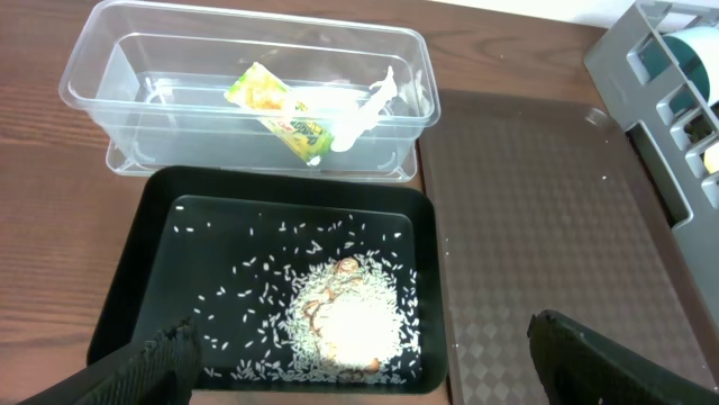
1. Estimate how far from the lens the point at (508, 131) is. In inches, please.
Approximately 19.1 inches
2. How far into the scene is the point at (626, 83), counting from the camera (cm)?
Approximately 51.2 centimetres
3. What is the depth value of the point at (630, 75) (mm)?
Approximately 507 millimetres
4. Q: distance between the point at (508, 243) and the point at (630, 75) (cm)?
Approximately 32.7 centimetres
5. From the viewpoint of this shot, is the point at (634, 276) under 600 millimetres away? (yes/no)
Yes
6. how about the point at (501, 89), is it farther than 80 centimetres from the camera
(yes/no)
No
